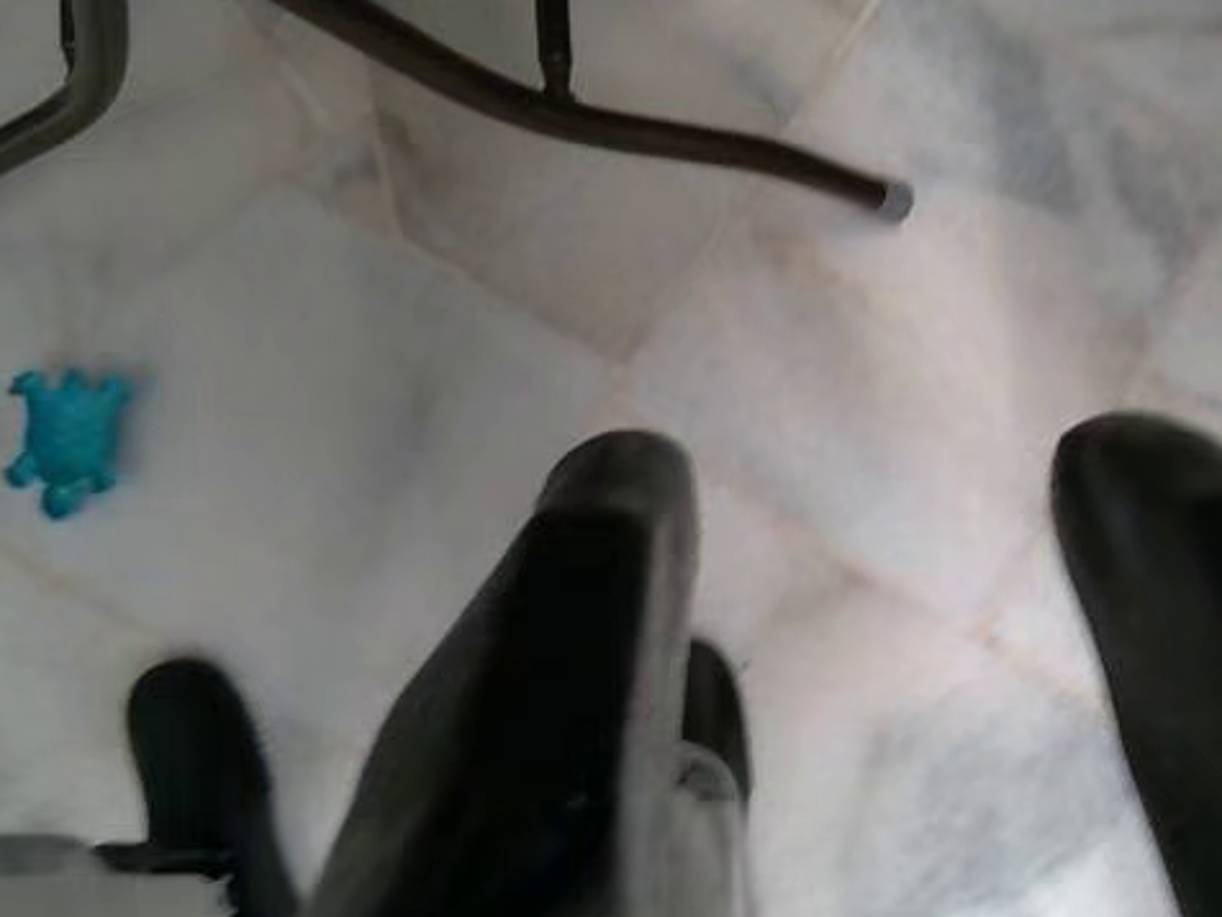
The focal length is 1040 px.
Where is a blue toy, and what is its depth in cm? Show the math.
Pixel: (73, 419)
Opposite edges: (53, 517), (74, 372)
Size in the image = √((74 − 53)² + (517 − 372)²) = 147 px
Physical size ≈ 9.0 cm
Distance = focal length × physical size ÷ size in the image = 1040 × 9.0 ÷ 147 = 63.7 cm
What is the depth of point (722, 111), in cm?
68.3
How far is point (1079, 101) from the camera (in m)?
0.694
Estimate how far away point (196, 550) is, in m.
0.641
